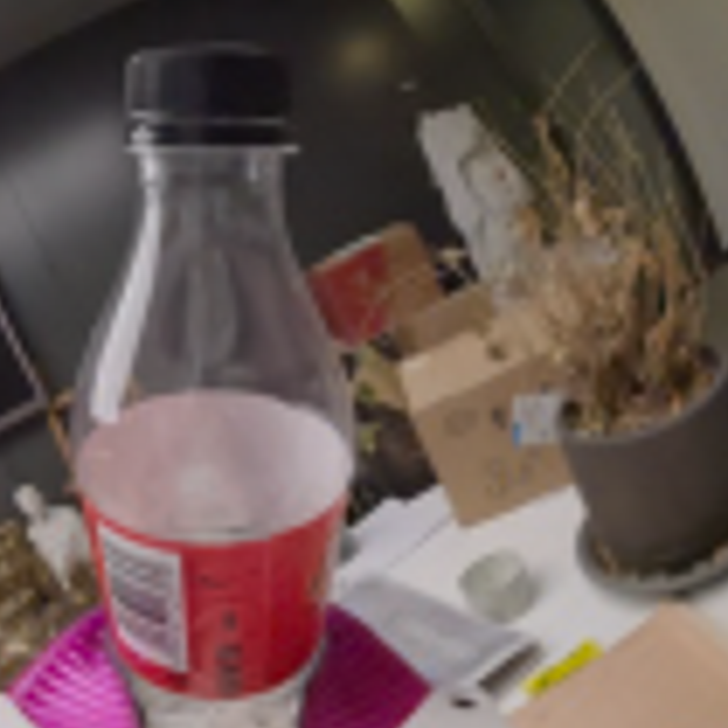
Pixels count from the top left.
the potted dry plant at column 655, row 398 depth from viewpoint (m) = 0.6
pixel column 474, row 169 depth (m) = 2.2
pixel column 10, row 419 distance from lens (m) = 2.1
pixel column 308, row 239 z distance from camera (m) = 2.5
pixel column 433, row 31 camera distance (m) = 2.9
camera-to-pixel column 65, row 107 distance (m) = 2.2
pixel column 468, row 121 depth value (m) = 2.3
